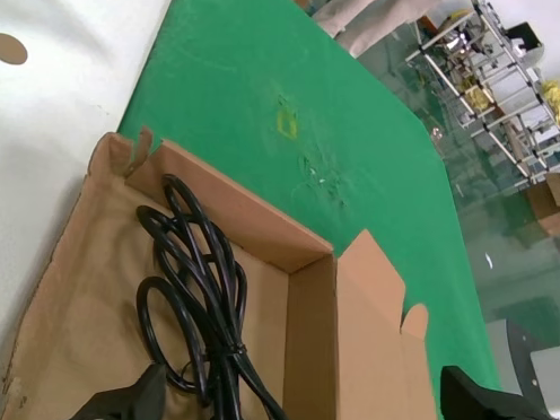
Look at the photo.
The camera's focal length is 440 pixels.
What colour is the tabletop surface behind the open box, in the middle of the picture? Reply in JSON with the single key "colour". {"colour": "green"}
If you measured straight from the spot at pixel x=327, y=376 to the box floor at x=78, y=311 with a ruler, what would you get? Approx. 17.9 cm.
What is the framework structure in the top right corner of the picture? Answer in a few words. A metal rack or frame
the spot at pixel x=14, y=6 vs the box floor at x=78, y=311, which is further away The spot at pixel x=14, y=6.
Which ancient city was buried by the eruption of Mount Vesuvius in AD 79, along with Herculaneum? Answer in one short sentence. The city was Pompeii.
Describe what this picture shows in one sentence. An open cardboard box holding a bundle of black cable sits on a green surface next to a white one, with metal racking and clutter in the background.
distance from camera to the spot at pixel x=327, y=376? Approx. 32.6 cm.
